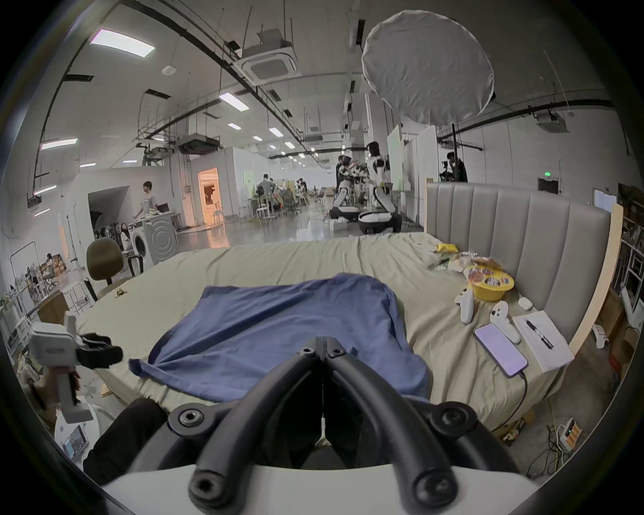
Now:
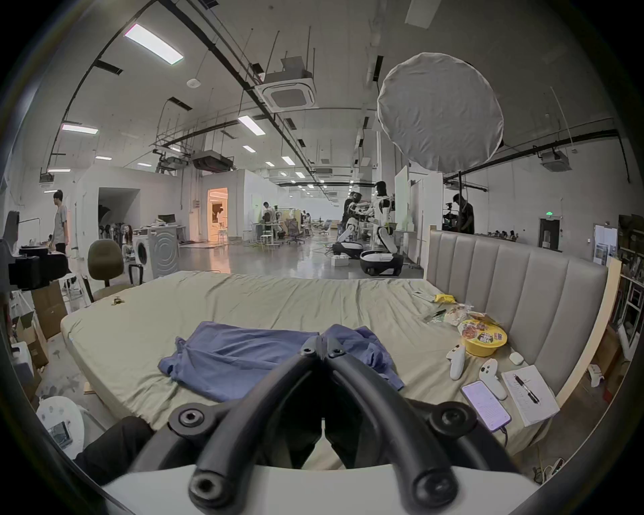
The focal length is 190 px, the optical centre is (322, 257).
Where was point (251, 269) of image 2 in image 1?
[250, 242]
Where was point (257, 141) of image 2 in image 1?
[241, 117]
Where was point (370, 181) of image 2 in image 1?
[363, 144]
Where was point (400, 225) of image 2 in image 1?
[397, 185]
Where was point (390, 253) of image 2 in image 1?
[389, 213]
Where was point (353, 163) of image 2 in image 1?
[343, 128]
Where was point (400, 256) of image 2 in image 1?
[399, 216]
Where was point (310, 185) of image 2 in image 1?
[301, 154]
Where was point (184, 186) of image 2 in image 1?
[173, 173]
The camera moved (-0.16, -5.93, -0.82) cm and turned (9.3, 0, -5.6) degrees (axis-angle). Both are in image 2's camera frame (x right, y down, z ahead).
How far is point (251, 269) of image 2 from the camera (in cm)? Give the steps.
Match in image 1: (250, 242)
Lens distortion: small
With the camera's turn undone = (250, 242) rotated by (-9.3, 0, 5.6) degrees = (250, 266)
Shift in y = 266 - 269 = -3 px, too small to triangulate
Estimated depth ≈ 352.3 cm
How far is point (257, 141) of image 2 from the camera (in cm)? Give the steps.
Match in image 1: (241, 117)
Lens distortion: too large to triangulate
Estimated depth ≈ 664.2 cm
